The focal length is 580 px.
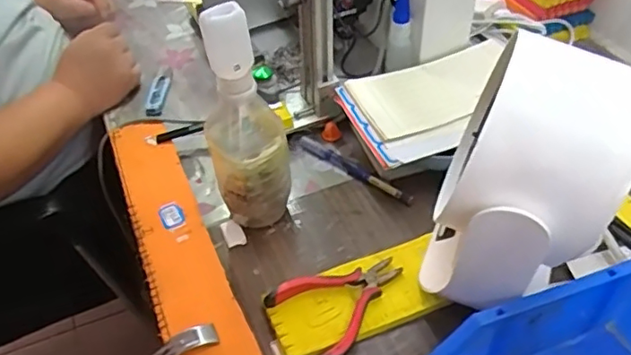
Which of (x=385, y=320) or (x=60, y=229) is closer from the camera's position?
(x=385, y=320)

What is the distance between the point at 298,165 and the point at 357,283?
18.9 cm

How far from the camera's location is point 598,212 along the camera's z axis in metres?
0.372

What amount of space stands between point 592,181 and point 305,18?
1.076 ft

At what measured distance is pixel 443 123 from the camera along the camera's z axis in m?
0.602

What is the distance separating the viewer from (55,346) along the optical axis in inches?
51.89

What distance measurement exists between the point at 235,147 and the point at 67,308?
43.4 cm

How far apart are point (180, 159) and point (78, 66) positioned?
7.27 inches

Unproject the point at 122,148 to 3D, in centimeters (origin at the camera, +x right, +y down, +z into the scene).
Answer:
(-22.1, -3.3, 65.5)

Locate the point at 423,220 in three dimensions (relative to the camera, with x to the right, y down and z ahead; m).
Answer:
(0.100, 0.040, 0.552)

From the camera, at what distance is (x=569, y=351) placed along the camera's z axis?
0.460 meters

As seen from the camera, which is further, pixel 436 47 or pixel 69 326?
pixel 69 326

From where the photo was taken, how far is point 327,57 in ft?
1.993

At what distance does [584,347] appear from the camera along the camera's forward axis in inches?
18.25

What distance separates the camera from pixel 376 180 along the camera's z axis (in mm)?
595

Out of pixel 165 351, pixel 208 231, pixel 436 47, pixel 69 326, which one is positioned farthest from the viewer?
pixel 69 326

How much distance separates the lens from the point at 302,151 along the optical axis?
654 mm

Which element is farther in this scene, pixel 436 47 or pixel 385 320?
pixel 436 47

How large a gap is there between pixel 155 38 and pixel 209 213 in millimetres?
396

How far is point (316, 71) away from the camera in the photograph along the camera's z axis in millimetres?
619

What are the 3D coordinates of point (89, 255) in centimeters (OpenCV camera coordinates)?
(-29.2, 10.1, 73.3)

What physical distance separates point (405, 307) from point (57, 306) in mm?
532

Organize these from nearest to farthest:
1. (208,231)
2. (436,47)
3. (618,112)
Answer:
(618,112) < (208,231) < (436,47)
